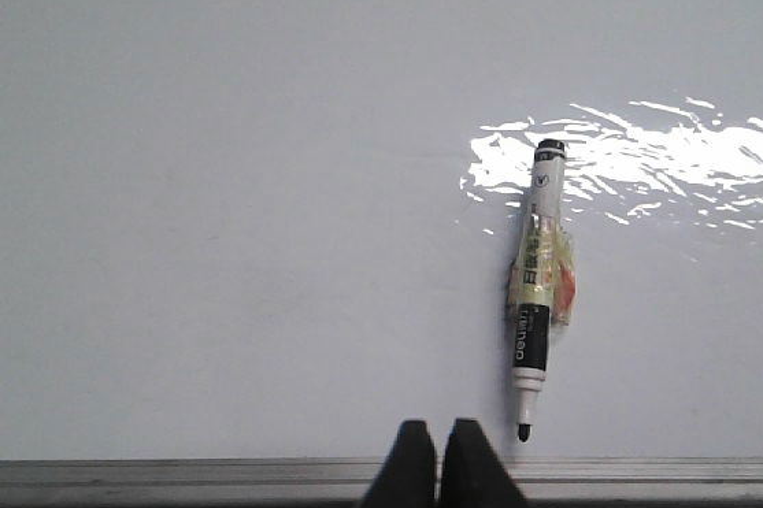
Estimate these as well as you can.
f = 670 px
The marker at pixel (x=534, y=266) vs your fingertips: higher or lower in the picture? Higher
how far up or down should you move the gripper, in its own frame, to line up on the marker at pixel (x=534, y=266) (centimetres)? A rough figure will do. 3 centimetres down
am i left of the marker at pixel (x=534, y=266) Yes
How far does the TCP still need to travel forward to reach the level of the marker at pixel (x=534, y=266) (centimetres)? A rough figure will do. 18 centimetres
